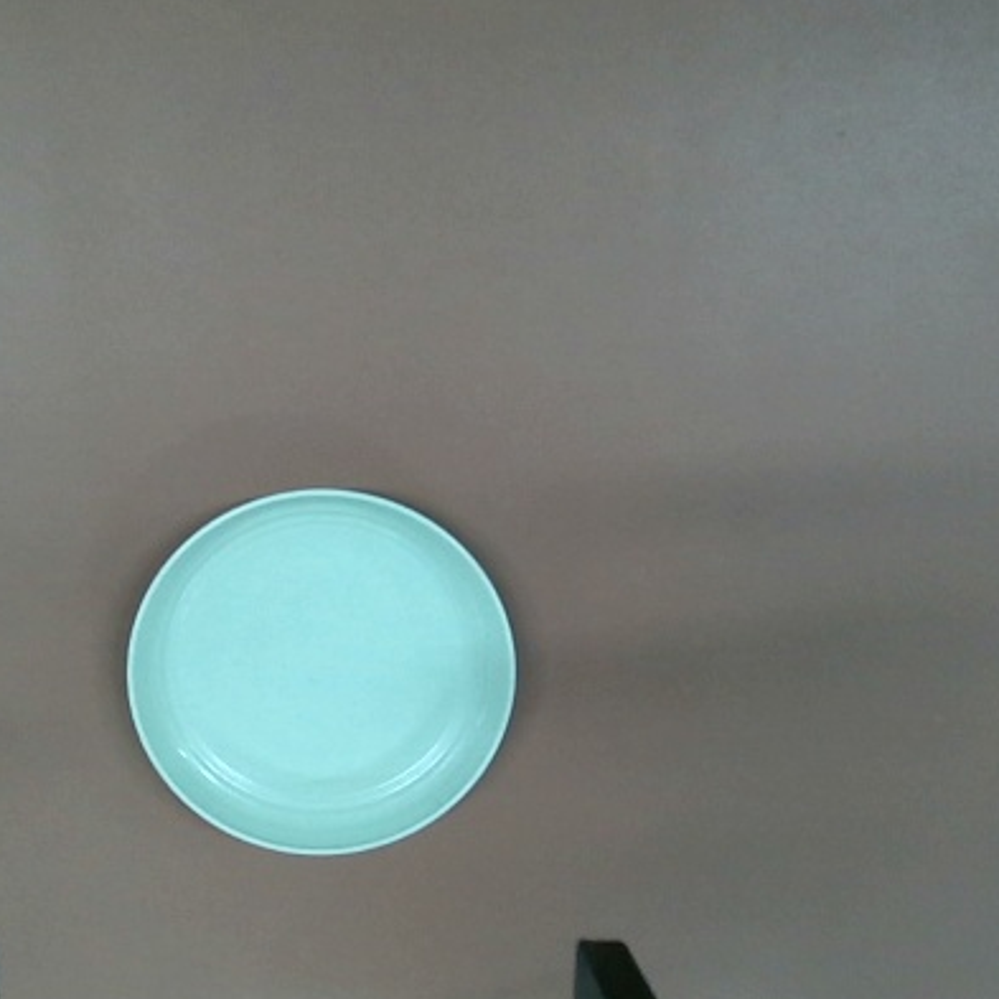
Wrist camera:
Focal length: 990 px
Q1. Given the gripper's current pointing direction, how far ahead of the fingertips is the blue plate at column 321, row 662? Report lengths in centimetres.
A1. 36 cm

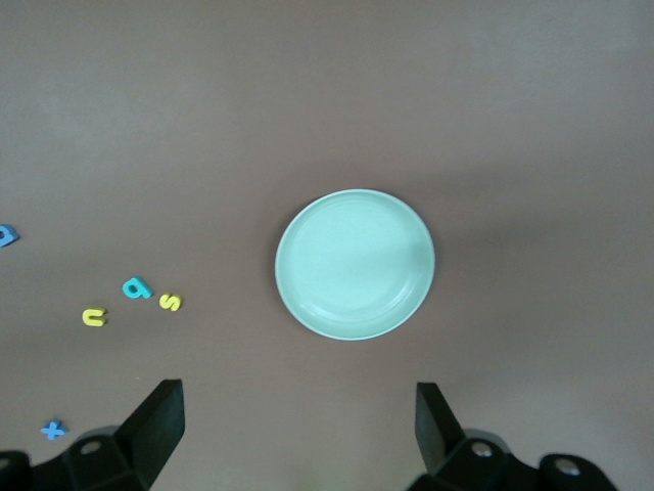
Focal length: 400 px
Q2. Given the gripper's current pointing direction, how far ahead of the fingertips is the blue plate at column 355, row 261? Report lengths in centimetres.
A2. 35 cm

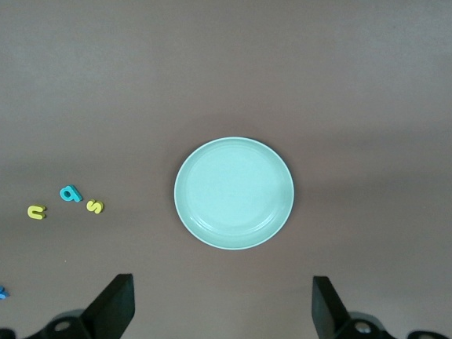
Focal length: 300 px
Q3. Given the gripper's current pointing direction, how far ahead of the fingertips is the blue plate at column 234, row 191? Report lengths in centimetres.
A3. 36 cm

